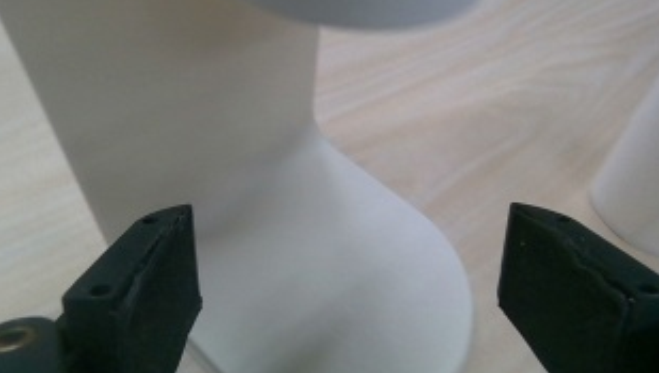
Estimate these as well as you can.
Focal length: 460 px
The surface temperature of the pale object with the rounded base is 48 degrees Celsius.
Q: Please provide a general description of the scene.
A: A smooth, pale object with a flat, rounded base stands on a light surface, with part of another pale object visible at the right edge. Two dark gripper fingers extend into view from the lower left and lower right. The image is somewhat blurry.
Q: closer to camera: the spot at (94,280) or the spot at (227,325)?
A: The spot at (94,280)
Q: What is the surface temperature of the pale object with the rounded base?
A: 48 degrees Celsius.
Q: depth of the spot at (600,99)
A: 0.280 meters
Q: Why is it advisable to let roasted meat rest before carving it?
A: Resting helps the meat retain its juices when it is carved.
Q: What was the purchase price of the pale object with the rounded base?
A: The photo cannot show that.
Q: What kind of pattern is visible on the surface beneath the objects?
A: The surface has a light wood-grain pattern.
